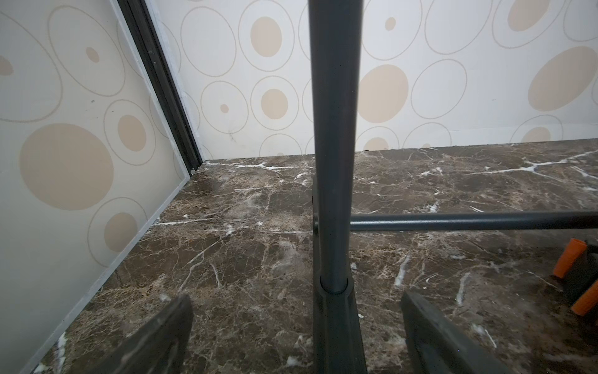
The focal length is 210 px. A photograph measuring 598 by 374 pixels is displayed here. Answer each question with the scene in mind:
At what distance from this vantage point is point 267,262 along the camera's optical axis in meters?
0.247

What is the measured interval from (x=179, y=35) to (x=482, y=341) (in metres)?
0.577

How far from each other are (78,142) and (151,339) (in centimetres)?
34.0

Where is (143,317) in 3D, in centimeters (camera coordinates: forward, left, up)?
(20.9, 15.4, -12.3)

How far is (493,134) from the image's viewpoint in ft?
1.506

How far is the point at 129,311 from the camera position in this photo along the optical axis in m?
0.216

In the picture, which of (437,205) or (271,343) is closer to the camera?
(271,343)

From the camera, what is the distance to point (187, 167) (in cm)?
50.4

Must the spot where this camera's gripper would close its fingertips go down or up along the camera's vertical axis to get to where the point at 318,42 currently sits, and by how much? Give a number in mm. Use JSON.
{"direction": "up", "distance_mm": 103}

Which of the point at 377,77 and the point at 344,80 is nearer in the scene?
the point at 344,80

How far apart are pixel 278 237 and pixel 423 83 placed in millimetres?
403

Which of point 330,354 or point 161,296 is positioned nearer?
point 330,354

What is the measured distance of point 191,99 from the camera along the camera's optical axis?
452 millimetres

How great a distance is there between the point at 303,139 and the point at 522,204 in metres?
0.378

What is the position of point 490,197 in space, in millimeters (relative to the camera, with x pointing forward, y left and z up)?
(304, -283, -14)

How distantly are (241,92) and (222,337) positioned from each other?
40.4cm

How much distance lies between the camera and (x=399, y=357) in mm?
166

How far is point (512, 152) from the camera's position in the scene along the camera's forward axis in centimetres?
39.4

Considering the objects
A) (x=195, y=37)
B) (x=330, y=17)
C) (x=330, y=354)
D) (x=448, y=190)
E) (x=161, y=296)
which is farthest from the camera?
(x=195, y=37)

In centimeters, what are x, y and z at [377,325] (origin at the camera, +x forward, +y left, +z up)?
(18.5, -7.2, -11.5)

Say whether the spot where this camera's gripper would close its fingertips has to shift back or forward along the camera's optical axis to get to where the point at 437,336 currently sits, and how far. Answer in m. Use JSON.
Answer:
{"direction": "back", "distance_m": 0.023}

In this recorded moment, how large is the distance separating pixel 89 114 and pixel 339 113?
380 millimetres

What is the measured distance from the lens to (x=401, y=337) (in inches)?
6.95

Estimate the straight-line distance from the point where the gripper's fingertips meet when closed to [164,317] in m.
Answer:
0.052

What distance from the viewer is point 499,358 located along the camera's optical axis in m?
0.160

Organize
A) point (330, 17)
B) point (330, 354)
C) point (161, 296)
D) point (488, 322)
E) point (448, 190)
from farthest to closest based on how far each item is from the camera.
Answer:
point (448, 190) → point (161, 296) → point (488, 322) → point (330, 354) → point (330, 17)

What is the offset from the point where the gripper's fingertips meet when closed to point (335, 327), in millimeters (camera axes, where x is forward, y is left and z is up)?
(56, -28, -45)
